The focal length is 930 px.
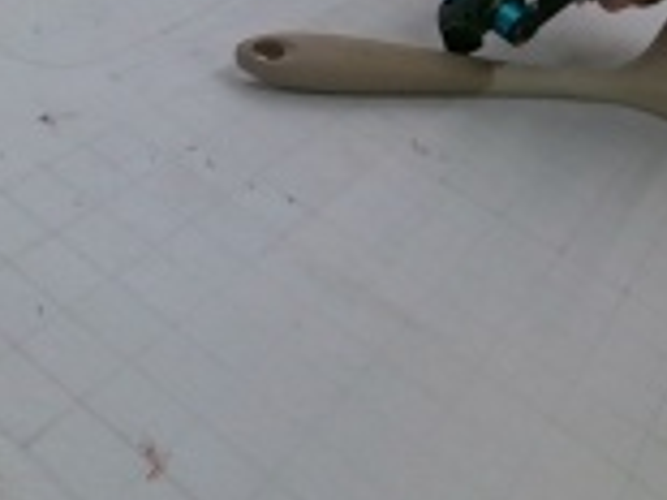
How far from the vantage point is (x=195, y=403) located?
0.802ft

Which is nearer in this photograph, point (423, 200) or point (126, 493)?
point (126, 493)

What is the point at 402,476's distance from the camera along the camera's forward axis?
0.25m

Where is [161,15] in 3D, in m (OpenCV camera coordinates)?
(-0.074, -0.101, 0.390)

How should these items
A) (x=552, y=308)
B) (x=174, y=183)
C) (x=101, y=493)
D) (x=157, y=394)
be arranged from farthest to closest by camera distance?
(x=552, y=308) > (x=174, y=183) > (x=157, y=394) > (x=101, y=493)

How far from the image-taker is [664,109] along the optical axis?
469 mm

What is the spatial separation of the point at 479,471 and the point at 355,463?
3.5 centimetres

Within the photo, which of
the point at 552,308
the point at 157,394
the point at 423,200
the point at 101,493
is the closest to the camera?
the point at 101,493

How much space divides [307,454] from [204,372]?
1.35 inches

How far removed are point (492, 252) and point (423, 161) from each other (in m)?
0.05

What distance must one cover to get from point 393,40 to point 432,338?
189 millimetres

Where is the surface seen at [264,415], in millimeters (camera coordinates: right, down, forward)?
(-19, 43, 250)

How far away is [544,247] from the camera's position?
35.4 centimetres

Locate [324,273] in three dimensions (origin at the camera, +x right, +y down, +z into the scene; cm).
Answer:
(-0.4, 0.7, 30.2)

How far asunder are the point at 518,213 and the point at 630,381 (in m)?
0.08

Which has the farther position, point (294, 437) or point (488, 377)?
point (488, 377)

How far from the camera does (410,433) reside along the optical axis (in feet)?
0.87

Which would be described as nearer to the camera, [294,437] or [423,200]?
[294,437]

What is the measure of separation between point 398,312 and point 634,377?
0.252 feet

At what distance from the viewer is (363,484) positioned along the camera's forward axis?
0.25m

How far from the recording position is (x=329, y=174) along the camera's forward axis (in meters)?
0.34

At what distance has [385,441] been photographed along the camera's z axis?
0.26 metres

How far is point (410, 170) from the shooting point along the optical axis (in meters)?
0.36
